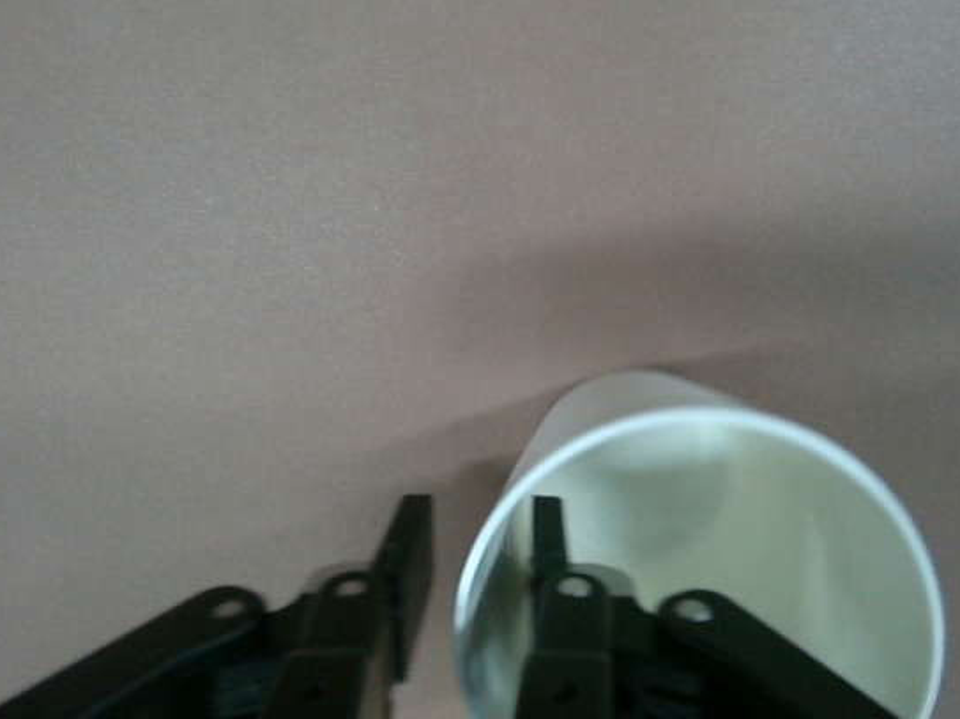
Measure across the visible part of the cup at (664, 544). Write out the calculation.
Real size ≈ 8.2 cm
Endpoints: (474, 544), (923, 544)
Apparent size = 923 - 474 = 449 px
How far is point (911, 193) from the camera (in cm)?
18.2
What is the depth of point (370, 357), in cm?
18.9
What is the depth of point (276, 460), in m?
0.193
